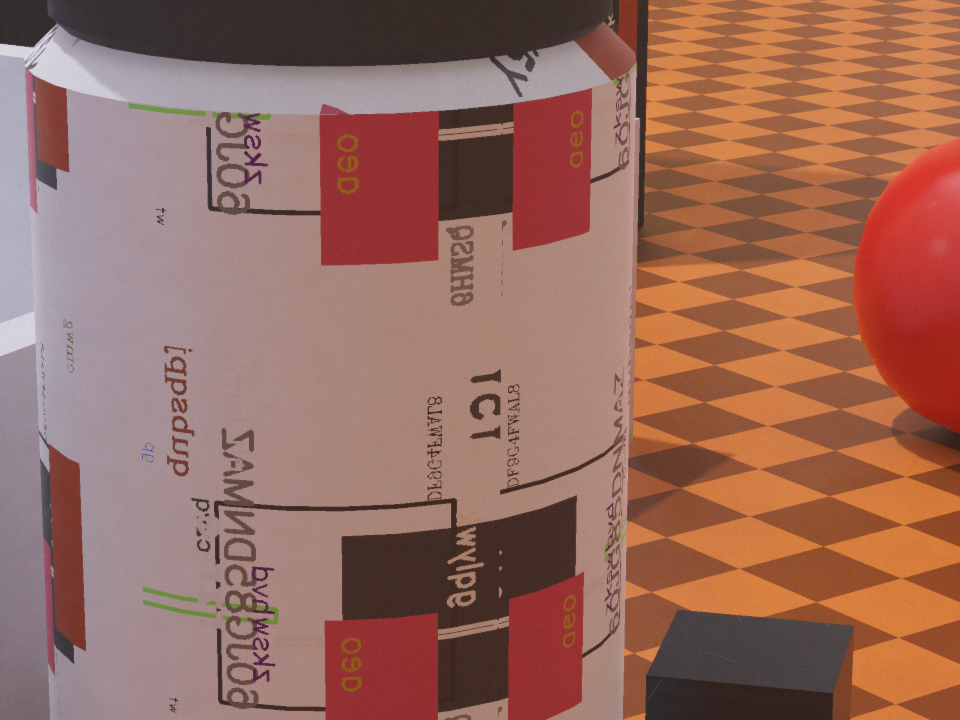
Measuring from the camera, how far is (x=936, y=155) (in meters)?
0.64

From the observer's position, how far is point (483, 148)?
372 mm

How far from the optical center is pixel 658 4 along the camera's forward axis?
4.114ft

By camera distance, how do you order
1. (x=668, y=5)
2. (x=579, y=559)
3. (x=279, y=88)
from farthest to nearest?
(x=668, y=5)
(x=579, y=559)
(x=279, y=88)

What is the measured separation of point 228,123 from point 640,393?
334 millimetres

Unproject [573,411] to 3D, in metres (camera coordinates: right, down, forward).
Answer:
(0.013, 0.007, 0.393)

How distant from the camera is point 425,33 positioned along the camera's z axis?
368 millimetres

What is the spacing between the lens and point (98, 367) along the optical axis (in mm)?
387

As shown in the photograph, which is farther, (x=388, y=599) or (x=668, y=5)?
(x=668, y=5)

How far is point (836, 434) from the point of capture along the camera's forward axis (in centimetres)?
66.1

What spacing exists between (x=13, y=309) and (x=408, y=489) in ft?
1.18

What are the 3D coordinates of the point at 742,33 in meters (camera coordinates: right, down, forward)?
(0.108, -0.134, 1.183)

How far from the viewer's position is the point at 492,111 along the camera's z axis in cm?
37.1

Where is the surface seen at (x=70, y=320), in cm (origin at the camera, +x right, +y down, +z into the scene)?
(-5.6, -0.5, 39.1)

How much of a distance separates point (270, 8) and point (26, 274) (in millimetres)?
363

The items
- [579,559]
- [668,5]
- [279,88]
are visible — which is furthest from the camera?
[668,5]

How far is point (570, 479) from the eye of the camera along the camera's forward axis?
1.299 ft

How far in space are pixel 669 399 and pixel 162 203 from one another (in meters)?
0.33

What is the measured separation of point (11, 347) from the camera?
454mm

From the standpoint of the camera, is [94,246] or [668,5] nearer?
[94,246]

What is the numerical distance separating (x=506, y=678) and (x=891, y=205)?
0.894ft
